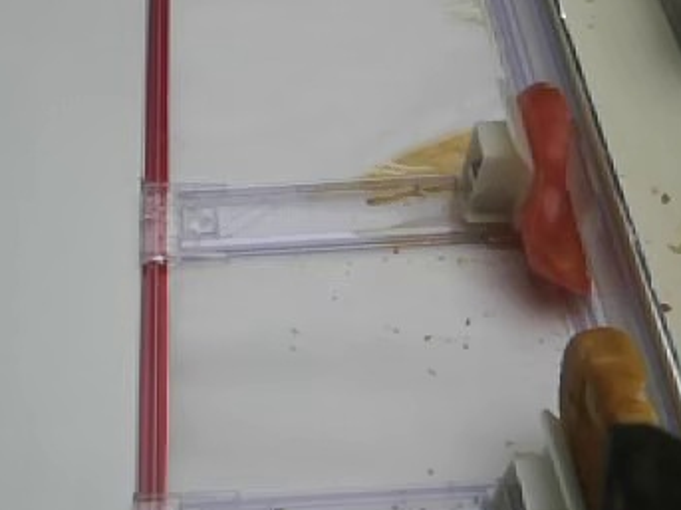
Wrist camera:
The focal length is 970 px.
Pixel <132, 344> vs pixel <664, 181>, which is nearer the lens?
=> pixel <132, 344>
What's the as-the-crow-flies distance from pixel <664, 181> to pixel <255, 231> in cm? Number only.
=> 16.0
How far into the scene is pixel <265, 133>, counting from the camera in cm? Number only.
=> 39.4
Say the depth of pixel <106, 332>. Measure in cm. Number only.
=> 33.9
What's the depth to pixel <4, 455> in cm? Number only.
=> 31.1
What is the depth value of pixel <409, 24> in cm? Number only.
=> 43.5
